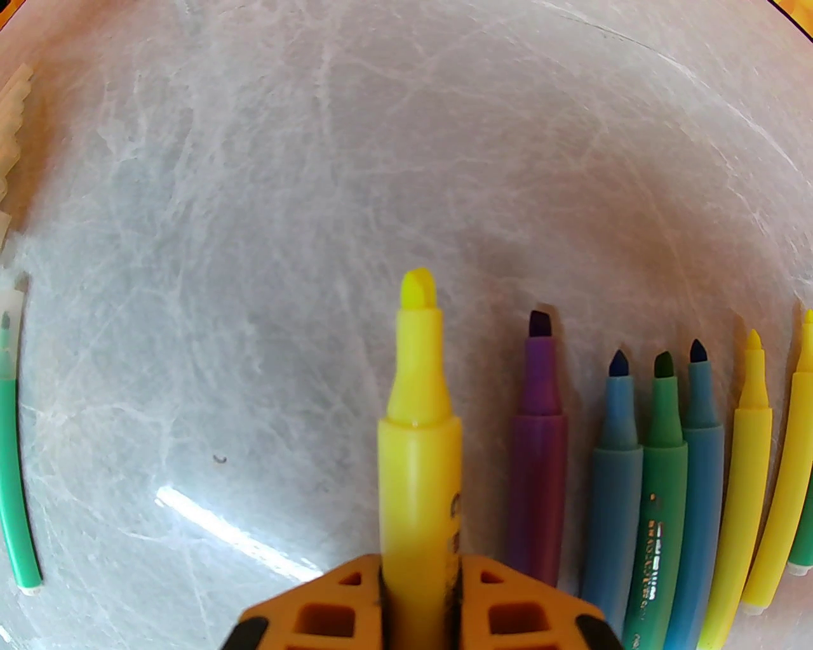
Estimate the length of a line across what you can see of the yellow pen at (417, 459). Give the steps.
Physical size: about 1.4 cm
Edge pixels: (378, 459), (461, 459)
Size in pixels = 461 - 378 = 83 px
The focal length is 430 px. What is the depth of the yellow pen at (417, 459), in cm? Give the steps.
Depth = focal length * physical size / size in pixels = 430 * 1.4 / 83 = 7.3 cm
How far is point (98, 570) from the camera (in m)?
0.107
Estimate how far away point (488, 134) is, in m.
0.117
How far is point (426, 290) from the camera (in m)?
0.072
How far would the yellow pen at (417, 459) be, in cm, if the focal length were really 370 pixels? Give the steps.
Depth = focal length * physical size / size in pixels = 370 * 1.4 / 83 = 6.2 cm
